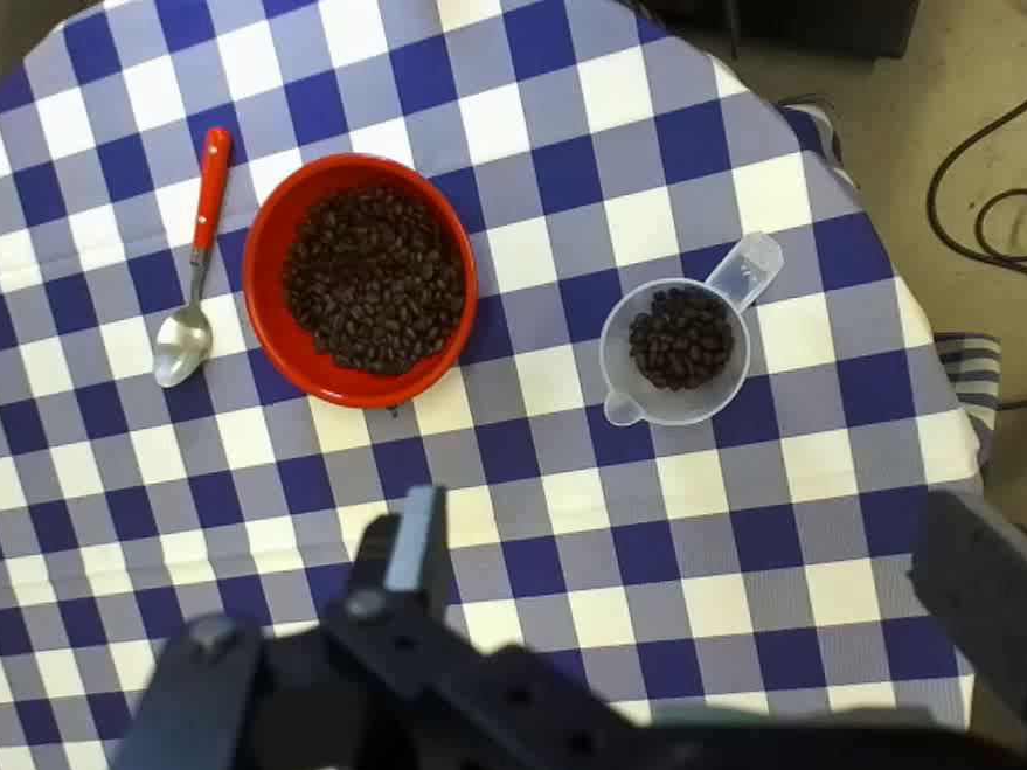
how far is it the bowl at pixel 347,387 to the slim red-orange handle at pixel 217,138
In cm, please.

20.3 cm

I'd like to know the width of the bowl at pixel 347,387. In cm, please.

15.4 cm

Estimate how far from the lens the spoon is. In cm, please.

65.0 cm

